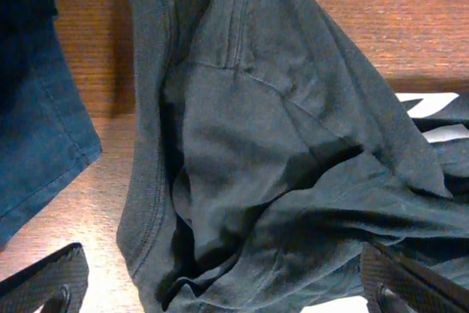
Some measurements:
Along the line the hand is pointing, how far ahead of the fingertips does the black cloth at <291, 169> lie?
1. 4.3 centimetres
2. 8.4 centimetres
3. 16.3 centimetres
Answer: 2. 8.4 centimetres
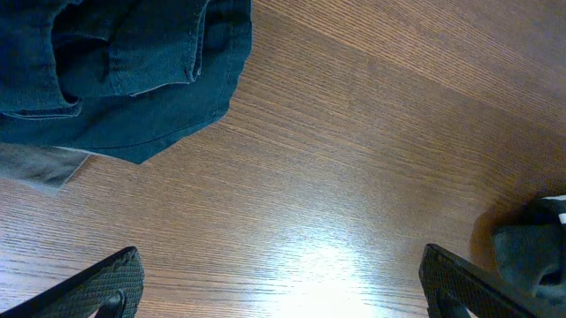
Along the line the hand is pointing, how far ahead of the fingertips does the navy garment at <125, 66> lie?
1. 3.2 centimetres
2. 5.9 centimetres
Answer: 2. 5.9 centimetres
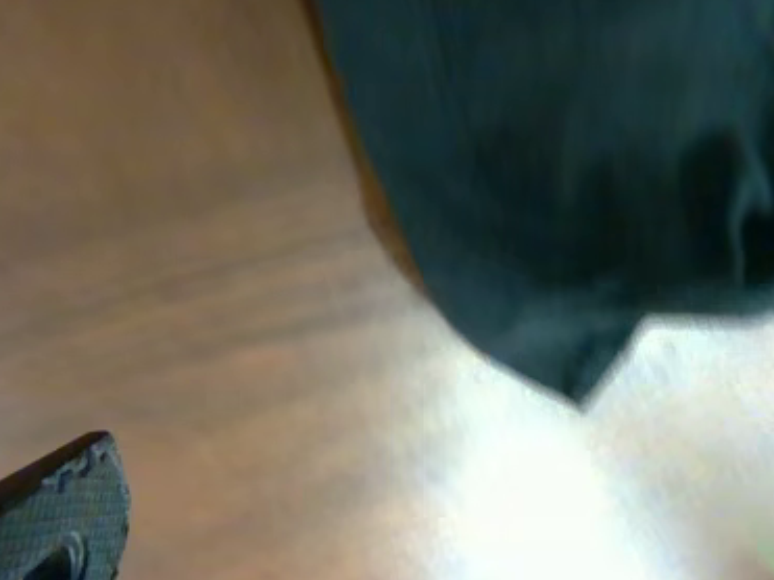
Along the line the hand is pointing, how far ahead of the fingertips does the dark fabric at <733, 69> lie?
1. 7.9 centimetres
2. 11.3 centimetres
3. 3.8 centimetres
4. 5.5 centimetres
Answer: 2. 11.3 centimetres
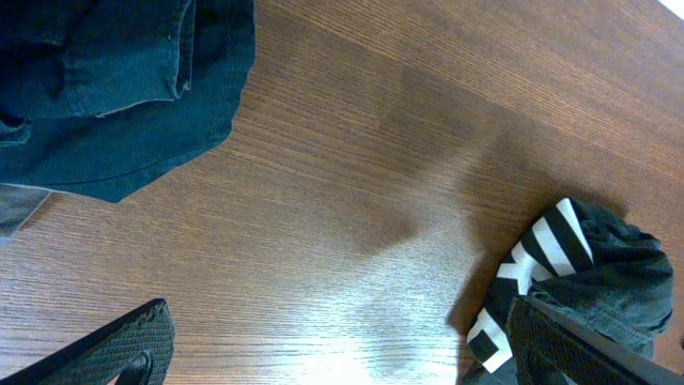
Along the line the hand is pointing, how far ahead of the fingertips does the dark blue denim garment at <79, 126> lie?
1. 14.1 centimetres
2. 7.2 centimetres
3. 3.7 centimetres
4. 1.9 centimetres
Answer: 2. 7.2 centimetres
